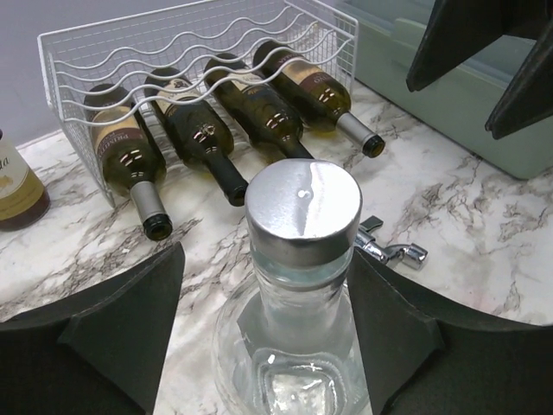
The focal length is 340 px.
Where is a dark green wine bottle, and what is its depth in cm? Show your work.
Position in the image: (271, 124)
Edge pixels: (242, 127), (277, 93)
Apparent span = √((277 - 242)² + (127 - 93)²) = 49 px
Physical span ≈ 6.5 cm
Distance from the camera = focal length · physical span / apparent span = 340 · 6.5 / 49 = 45.1 cm
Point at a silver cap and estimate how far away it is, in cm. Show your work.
Position in the image: (304, 203)
Edge pixels: (246, 213), (359, 213)
Apparent span = 359 - 246 = 113 px
Physical span ≈ 3.0 cm
Distance from the camera = focal length · physical span / apparent span = 340 · 3.0 / 113 = 9.0 cm
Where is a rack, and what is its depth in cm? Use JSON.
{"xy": [117, 51], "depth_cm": 46.5}
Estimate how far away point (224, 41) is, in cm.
53.9
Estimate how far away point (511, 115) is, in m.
0.174
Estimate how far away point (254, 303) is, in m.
0.165
